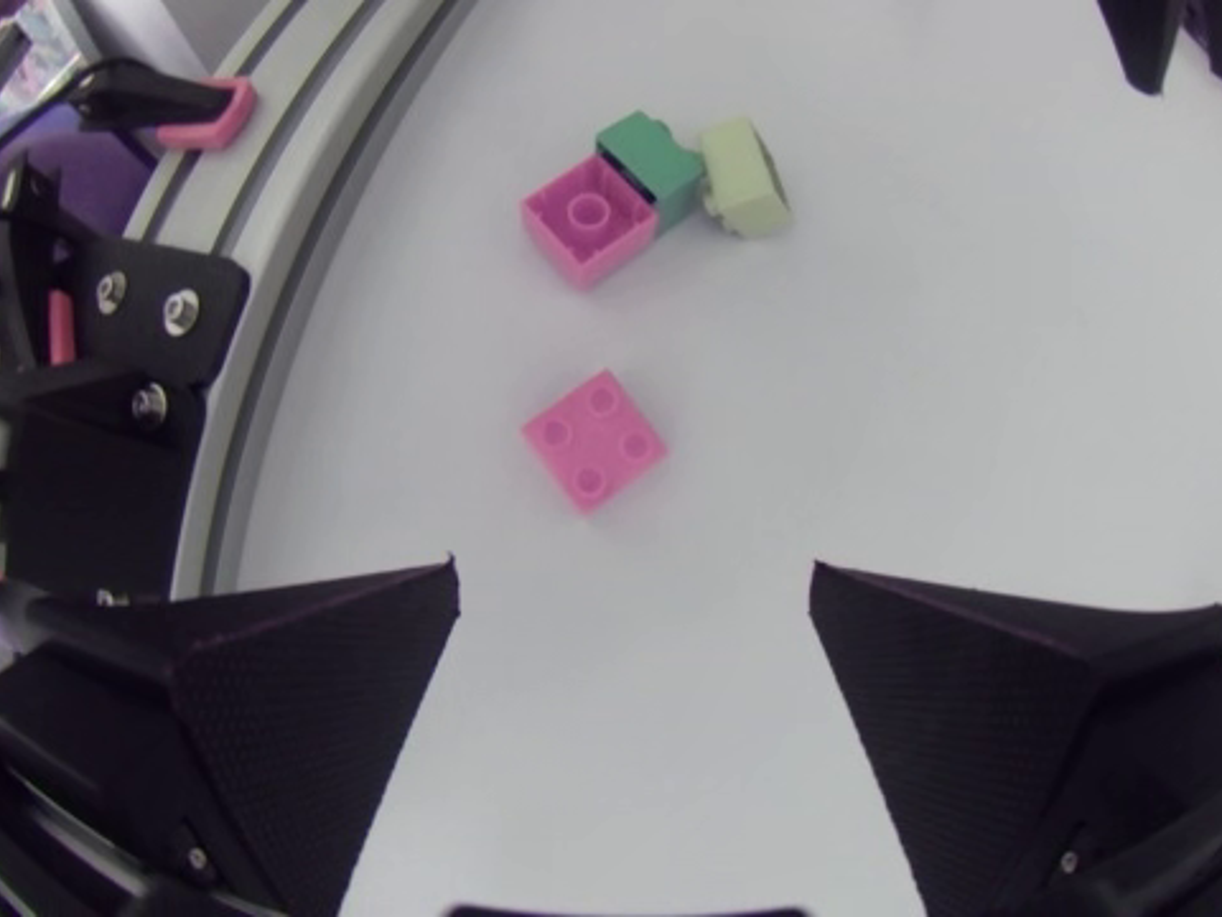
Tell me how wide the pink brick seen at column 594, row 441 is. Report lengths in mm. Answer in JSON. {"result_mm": 29}
